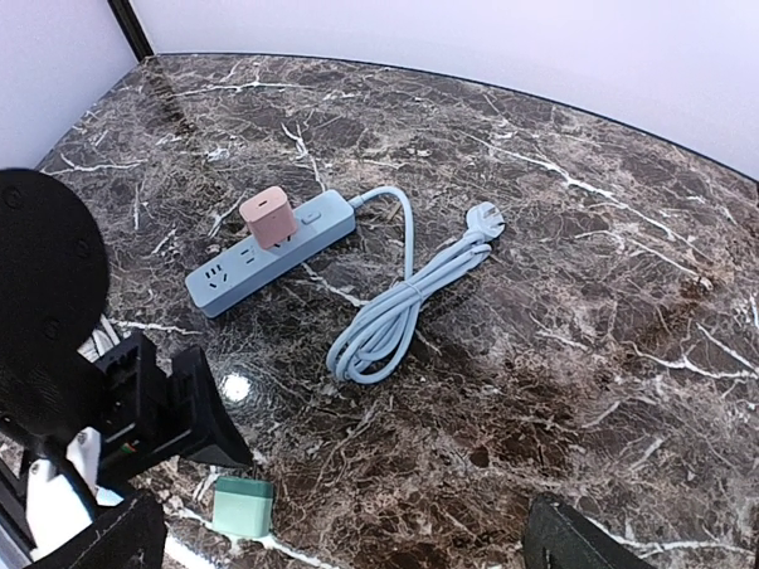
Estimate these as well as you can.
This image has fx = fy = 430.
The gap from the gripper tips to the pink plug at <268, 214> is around 307 millimeters.
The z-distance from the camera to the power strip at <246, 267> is 390 millimeters.
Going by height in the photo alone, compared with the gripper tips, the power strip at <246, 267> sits higher.
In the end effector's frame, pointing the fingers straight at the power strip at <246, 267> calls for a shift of 92 millimeters left and 51 millimeters down.
